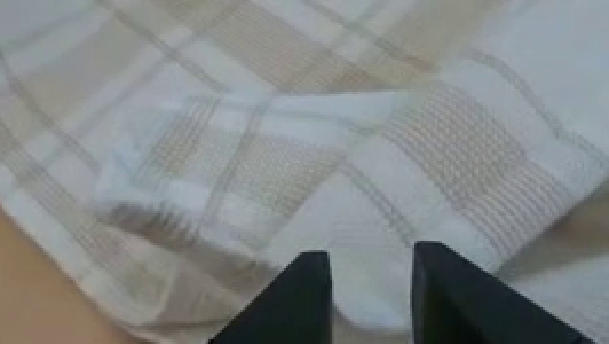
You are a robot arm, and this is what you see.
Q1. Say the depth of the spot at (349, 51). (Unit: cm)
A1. 20.7 centimeters

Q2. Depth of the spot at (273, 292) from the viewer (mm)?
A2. 87 millimeters

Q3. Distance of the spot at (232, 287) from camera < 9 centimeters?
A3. Nope

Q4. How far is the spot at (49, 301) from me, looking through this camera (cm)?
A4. 17.7 centimeters

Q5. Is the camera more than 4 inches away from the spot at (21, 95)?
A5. Yep

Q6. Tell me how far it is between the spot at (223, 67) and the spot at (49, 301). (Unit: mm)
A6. 78 millimeters

